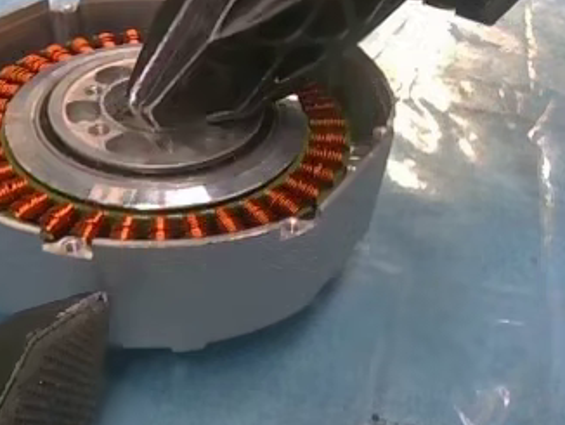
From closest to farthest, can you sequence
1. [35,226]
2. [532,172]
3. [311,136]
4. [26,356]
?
[26,356] → [35,226] → [311,136] → [532,172]

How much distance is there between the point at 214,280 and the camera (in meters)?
0.107

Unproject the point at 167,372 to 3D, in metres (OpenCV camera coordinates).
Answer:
(-0.023, 0.032, 0.132)

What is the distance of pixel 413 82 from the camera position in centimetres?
22.1

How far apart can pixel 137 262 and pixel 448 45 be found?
0.171 meters

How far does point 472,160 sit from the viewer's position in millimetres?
193

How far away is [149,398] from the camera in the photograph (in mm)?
127

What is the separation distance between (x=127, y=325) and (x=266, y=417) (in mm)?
34

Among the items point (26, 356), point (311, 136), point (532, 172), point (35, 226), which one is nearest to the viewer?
point (26, 356)

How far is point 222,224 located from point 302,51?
0.111 feet

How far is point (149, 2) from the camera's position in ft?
0.514

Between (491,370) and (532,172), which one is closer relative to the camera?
(491,370)

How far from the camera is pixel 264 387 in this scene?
0.131 meters

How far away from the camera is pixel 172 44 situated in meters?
0.111

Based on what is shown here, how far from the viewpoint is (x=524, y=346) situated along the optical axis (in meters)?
0.143

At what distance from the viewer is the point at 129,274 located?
0.104 m

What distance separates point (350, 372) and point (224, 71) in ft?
0.211

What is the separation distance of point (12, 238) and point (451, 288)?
9.6cm

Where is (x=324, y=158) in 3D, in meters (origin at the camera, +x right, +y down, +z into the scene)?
(0.008, -0.010, 0.126)

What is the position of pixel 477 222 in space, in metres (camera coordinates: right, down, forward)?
(0.050, 0.003, 0.173)

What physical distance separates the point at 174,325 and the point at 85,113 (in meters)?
0.043

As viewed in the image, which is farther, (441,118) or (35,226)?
(441,118)

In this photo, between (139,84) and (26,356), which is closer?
(26,356)
